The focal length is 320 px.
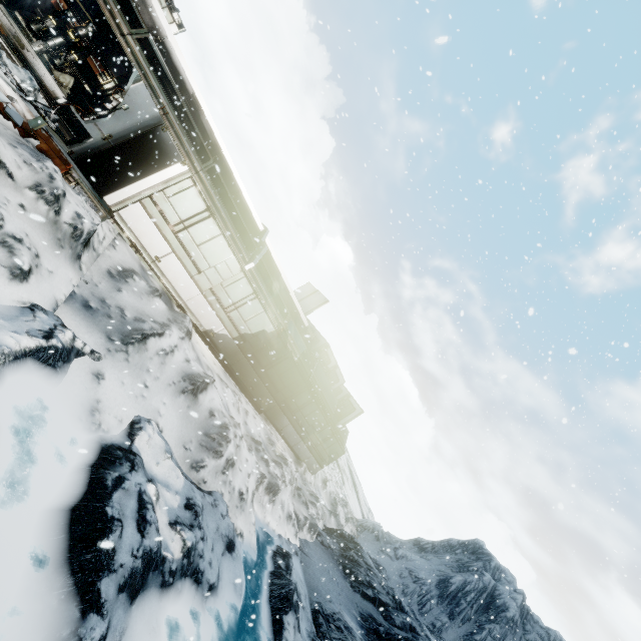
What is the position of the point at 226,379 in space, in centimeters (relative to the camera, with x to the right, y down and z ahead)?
(-399, 250, 1366)

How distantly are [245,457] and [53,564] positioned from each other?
6.86m

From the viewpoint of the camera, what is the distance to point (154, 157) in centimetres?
977

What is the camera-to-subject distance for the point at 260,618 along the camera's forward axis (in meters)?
7.68

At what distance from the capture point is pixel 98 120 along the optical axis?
334 inches

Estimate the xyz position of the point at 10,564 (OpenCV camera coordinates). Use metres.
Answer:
(-3.38, 2.66, 3.50)

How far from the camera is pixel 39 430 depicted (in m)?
4.75

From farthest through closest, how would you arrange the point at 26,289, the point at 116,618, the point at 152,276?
the point at 152,276
the point at 26,289
the point at 116,618

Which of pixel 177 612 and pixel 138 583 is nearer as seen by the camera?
pixel 138 583

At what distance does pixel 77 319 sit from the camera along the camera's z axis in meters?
6.62

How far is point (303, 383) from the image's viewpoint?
16500 millimetres

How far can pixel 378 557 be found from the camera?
27.4 m

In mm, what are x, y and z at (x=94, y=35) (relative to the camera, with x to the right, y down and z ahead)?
(-8979, -11329, 12742)

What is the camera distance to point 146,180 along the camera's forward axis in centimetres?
995

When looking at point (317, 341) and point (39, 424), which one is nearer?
point (39, 424)

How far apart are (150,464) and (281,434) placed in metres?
11.7

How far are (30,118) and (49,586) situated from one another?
9.54 meters

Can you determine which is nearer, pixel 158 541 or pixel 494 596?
pixel 158 541

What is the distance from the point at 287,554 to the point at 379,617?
738 cm

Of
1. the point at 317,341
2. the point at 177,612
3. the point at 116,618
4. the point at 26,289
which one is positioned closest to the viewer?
the point at 116,618

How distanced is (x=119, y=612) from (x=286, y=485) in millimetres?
10241

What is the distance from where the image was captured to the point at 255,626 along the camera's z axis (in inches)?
293

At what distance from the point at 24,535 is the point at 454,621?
3232 cm
